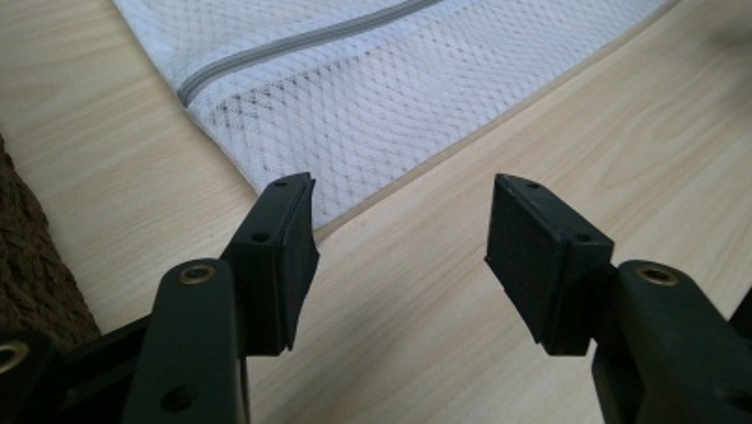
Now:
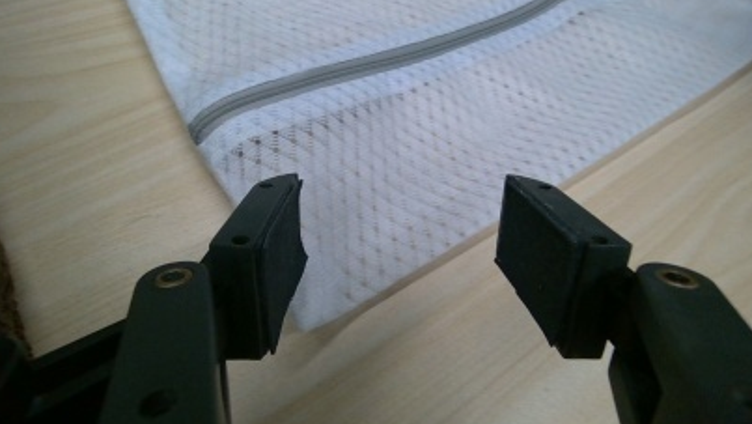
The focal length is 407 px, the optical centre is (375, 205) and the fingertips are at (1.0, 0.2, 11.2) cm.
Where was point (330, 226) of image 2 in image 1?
[304, 159]
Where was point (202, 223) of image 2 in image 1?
[197, 170]
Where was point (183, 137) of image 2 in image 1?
[174, 104]
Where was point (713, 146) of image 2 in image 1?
[626, 81]
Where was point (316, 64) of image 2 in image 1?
[281, 36]
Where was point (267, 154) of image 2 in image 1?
[247, 105]
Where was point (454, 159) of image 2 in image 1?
[406, 106]
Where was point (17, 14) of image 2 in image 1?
[13, 14]
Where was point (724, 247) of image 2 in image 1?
[637, 156]
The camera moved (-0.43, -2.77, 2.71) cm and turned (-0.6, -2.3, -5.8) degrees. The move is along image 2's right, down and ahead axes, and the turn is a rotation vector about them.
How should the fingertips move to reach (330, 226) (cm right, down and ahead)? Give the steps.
Same point in image 1: (304, 159)
Lens distortion: small
Without the rotation = (304, 159) rotated by (0.6, 2.3, 5.8) degrees = (326, 149)
Disparity in y = 149 - 226 = -77 px
Pixels from centre = 149 - 205 = -56 px
Depth = (focal length × move down - pixels from centre × move ahead) / disparity = (407 × (-2.77) - (-56) × 2.71) / (-77) = (-1127.39 - (-151.76)) / (-77) = -975.63 / (-77) = 12.7 cm
Right of the camera = (x - centre x) × depth / focal length = (330 - 375) × 12.7 / 407 = -1.4 cm
Down from the camera = (y - centre y) × depth / focal length = (226 - 205) × 12.7 / 407 = 0.7 cm
From the fingertips = (right, down, depth) - fingertips = (-1.4, 0.7, 12.7) - (1.0, 0.2, 11.2) = (-2.4, 0.5, 1.5) cm
Between the fingers? maybe
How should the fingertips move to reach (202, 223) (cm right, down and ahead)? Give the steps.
Same point in image 1: (197, 170)
Lens distortion: small
Without the rotation = (197, 170) rotated by (0.6, 2.3, 5.8) degrees = (220, 150)
Disparity in y = 150 - 223 = -73 px
Pixels from centre = 150 - 205 = -55 px
Depth = (focal length × move down - pixels from centre × move ahead) / disparity = (407 × (-2.77) - (-55) × 2.71) / (-73) = (-1127.39 - (-149.05)) / (-73) = -978.34 / (-73) = 13.4 cm
Right of the camera = (x - centre x) × depth / focal length = (202 - 375) × 13.4 / 407 = -5.7 cm
Down from the camera = (y - centre y) × depth / focal length = (223 - 205) × 13.4 / 407 = 0.6 cm
From the fingertips = (right, down, depth) - fingertips = (-5.7, 0.6, 13.4) - (1.0, 0.2, 11.2) = (-6.7, 0.4, 2.2) cm
Between the fingers? no
